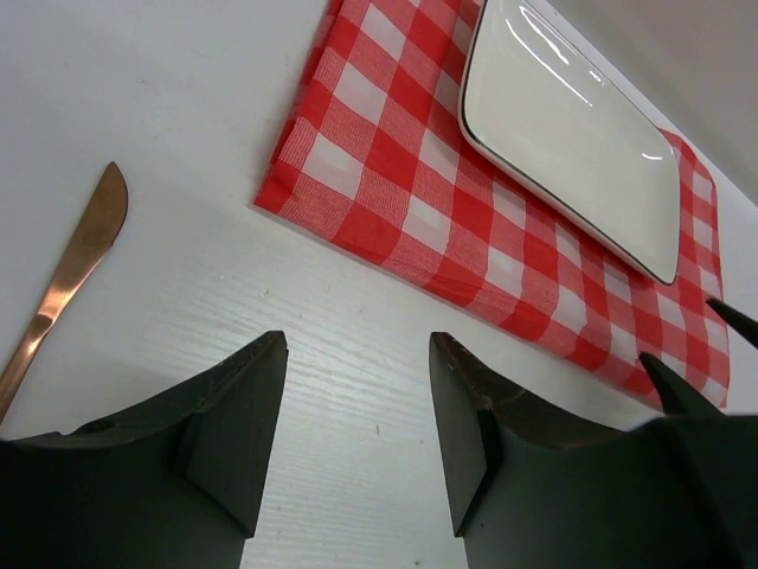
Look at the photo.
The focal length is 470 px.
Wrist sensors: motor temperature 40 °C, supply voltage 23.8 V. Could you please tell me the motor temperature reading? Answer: The motor temperature reading is 40 °C.
Does the copper-coloured knife at column 74, row 267 sit on the left-hand side of the gripper in this picture? Return JSON. Answer: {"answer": true}
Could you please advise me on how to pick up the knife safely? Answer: Grip it by the handle and keep clear of the blade.
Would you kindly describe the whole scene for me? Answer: A red and white checked cloth lies on a pale surface, with a shallow white dish with rounded corners resting on it. A copper-coloured knife lies off to the left. Dark gripper fingers reach in from the bottom of the view.
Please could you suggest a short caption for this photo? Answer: Simple table setting seen by a gripper
